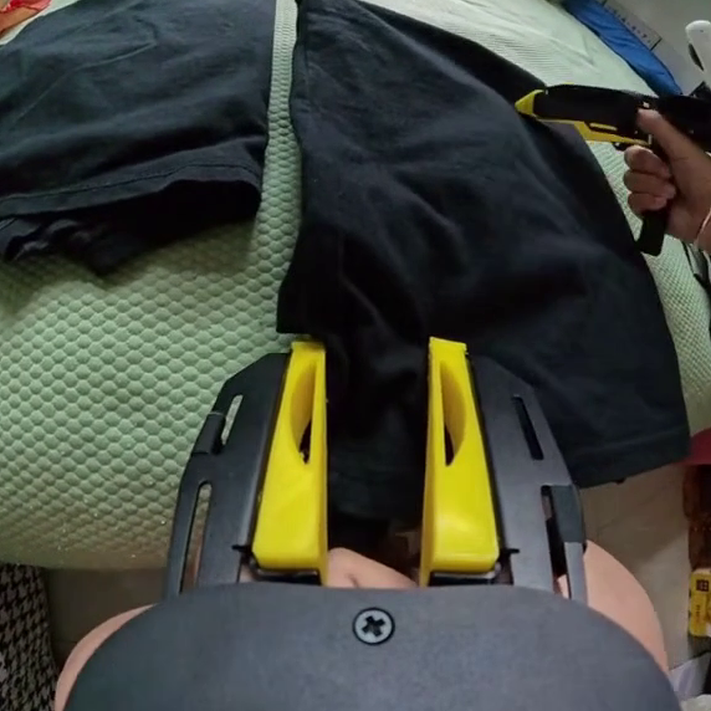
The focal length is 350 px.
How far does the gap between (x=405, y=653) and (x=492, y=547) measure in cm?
3.0

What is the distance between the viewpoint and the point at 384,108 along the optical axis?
208mm

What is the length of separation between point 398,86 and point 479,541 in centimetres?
28.4

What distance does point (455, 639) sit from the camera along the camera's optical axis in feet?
0.14

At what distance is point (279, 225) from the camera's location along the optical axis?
178 millimetres

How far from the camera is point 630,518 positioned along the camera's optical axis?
730mm

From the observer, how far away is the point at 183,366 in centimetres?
15.1

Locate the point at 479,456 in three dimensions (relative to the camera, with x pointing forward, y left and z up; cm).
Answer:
(8.0, -3.0, -2.5)

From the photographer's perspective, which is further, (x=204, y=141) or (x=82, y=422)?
(x=204, y=141)

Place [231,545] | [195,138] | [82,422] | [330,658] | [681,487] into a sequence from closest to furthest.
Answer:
[330,658]
[231,545]
[82,422]
[195,138]
[681,487]

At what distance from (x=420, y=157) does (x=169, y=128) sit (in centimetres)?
15.0

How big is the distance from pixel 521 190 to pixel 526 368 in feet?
0.40

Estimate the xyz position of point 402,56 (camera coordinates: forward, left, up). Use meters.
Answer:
(0.221, -0.033, 0.242)

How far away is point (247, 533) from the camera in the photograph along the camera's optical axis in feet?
0.22

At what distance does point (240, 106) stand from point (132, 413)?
7.05 inches

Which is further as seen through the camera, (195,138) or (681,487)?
(681,487)

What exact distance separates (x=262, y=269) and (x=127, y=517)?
140mm

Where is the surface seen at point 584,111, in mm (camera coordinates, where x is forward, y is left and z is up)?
(188, -167, 185)

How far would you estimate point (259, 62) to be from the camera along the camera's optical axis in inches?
7.40

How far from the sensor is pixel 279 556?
2.48 inches

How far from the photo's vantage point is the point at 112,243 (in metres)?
0.14

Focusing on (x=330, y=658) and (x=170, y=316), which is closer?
(x=330, y=658)

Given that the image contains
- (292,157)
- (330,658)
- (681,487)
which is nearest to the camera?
(330,658)
